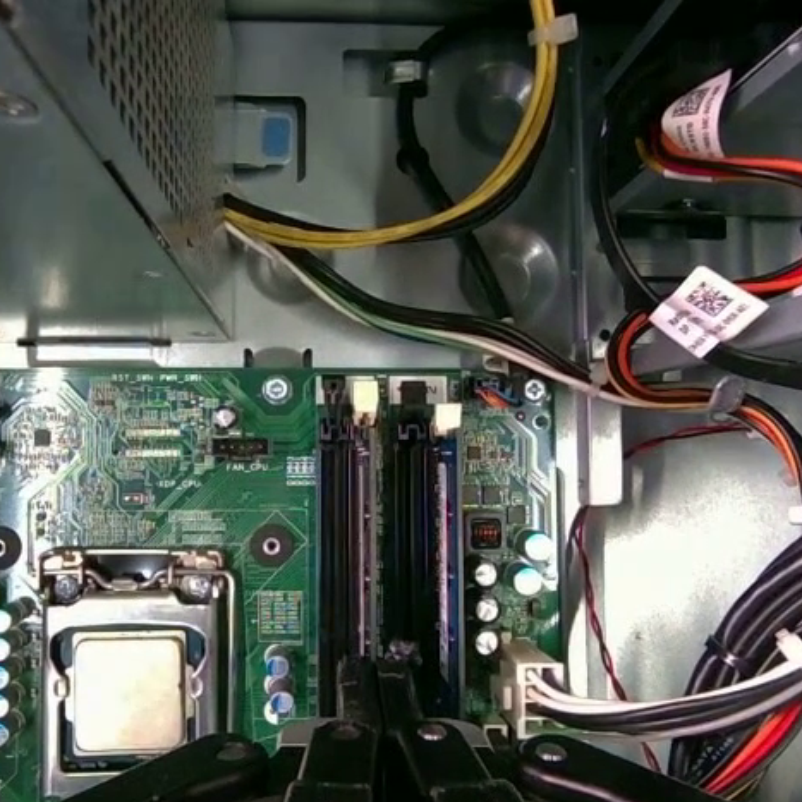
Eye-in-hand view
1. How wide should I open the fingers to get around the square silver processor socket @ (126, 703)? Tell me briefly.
31 mm, roughly.
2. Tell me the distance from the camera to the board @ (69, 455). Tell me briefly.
The camera is 188 mm from the board @ (69, 455).
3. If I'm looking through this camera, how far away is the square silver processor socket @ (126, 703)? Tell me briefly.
Approximately 180 mm.
